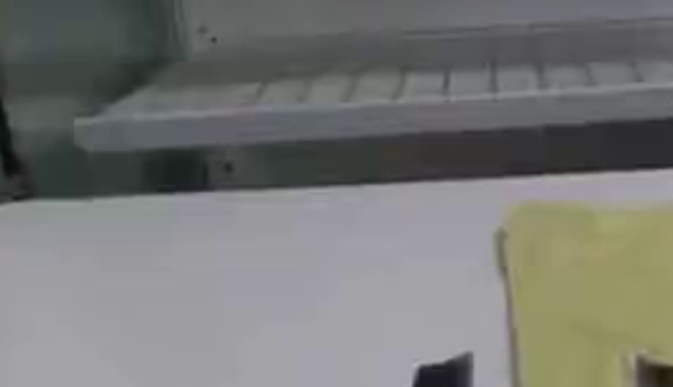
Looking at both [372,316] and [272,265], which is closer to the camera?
[372,316]

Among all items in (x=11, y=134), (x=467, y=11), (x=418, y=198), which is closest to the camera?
(x=418, y=198)

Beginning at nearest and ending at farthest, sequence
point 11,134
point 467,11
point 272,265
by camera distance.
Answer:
point 272,265 < point 11,134 < point 467,11

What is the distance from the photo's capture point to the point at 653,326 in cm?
32.9

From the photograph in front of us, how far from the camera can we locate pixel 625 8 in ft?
4.03

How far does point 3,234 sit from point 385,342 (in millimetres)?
273

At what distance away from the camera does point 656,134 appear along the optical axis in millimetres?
1250

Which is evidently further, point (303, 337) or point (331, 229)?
point (331, 229)

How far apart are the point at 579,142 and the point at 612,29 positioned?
182 mm

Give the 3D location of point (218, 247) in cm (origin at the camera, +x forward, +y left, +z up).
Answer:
(47.4, 6.0, -2.8)

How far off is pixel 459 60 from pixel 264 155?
0.38m

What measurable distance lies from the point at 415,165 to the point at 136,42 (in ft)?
1.43

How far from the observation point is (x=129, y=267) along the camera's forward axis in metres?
0.46

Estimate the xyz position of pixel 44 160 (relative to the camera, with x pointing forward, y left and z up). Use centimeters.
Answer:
(99.2, 30.8, 3.7)

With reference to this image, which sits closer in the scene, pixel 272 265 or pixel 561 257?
pixel 561 257

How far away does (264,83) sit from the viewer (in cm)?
112.4

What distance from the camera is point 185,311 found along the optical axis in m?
0.41

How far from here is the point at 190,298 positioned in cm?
41.7

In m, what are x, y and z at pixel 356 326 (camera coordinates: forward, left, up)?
(0.371, -0.010, -0.057)

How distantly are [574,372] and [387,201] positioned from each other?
0.22 m

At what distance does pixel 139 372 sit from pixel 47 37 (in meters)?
0.73

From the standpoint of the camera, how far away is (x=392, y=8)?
1.28 metres

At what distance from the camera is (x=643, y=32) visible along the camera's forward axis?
116.8cm
